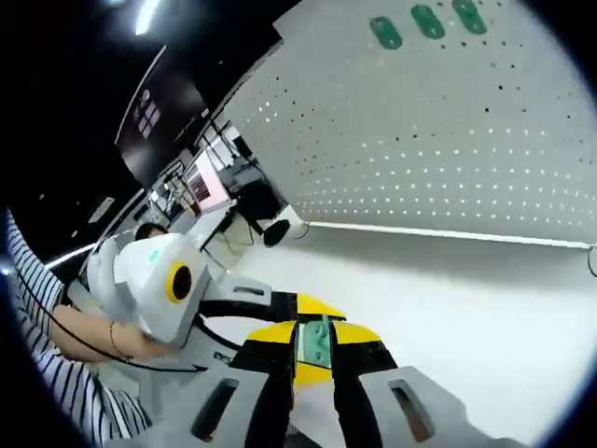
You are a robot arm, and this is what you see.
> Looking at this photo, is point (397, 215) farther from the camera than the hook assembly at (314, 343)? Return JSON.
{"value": true}
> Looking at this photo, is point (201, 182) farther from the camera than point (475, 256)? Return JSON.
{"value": true}
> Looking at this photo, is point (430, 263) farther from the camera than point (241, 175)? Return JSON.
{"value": false}
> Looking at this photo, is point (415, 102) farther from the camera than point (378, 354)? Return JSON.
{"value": true}
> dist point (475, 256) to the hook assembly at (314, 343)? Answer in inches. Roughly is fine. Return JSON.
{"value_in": 10}
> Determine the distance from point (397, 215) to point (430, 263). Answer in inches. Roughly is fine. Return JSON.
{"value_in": 4}
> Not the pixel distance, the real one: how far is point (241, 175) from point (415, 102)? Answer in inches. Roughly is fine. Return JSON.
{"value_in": 120}
